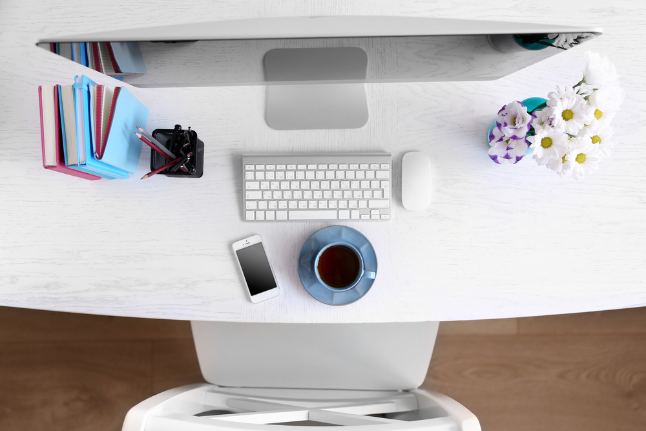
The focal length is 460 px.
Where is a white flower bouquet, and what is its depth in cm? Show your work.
Location: (562, 124)
Endpoints: (493, 160), (622, 92)
Apparent span = √((622 - 493)² + (160 - 92)²) = 146 px
Actual span ≈ 22.3 cm
Depth = focal length × actual span / apparent span = 460 × 22.3 / 146 = 70.3 cm
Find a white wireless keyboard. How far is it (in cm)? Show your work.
Location: (317, 187)
Endpoints: (242, 187), (389, 186)
Apparent span = √((389 - 242)² + (187 - 186)²) = 147 px
Actual span ≈ 26.6 cm
Depth = focal length × actual span / apparent span = 460 × 26.6 / 147 = 83.2 cm
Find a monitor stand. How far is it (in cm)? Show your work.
Location: (313, 94)
Endpoints: (267, 90), (364, 88)
Apparent span = √((364 - 267)² + (90 - 88)²) = 97 px
Actual span ≈ 17.7 cm
Depth = focal length × actual span / apparent span = 460 × 17.7 / 97 = 83.9 cm
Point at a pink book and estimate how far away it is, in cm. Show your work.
Location: (55, 137)
Endpoints: (41, 86), (65, 173)
Apparent span = √((65 - 41)² + (173 - 86)²) = 90 px
Actual span ≈ 14.1 cm
Depth = focal length × actual span / apparent span = 460 × 14.1 / 90 = 72.1 cm
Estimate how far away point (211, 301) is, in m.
0.832
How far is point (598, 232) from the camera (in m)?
0.828
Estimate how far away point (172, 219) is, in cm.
84.1
